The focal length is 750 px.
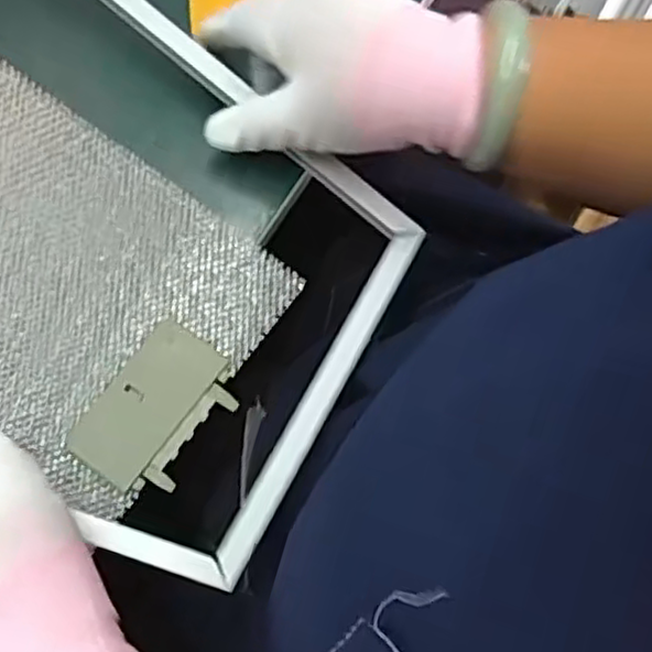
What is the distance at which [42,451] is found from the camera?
362mm

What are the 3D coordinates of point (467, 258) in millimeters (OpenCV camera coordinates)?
(81, -38, 474)

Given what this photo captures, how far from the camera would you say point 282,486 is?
354 mm

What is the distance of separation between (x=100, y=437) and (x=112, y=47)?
0.229 m

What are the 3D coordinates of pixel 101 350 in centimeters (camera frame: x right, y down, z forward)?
(-11.8, 1.4, 38.1)

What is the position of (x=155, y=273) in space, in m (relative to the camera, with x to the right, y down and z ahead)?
(-0.092, -0.026, 0.395)

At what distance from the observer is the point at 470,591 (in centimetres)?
20.8

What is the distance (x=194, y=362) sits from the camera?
381 mm

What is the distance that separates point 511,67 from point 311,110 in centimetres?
9.0

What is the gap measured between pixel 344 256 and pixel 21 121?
0.696 ft

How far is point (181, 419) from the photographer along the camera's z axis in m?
0.373

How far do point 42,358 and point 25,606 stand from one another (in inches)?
5.86

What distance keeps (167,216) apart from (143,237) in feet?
0.056

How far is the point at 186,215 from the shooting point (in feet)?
1.317

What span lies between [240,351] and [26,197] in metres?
0.143

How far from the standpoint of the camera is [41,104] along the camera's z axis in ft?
1.340

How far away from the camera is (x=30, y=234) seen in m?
0.394

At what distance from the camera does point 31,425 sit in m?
0.365
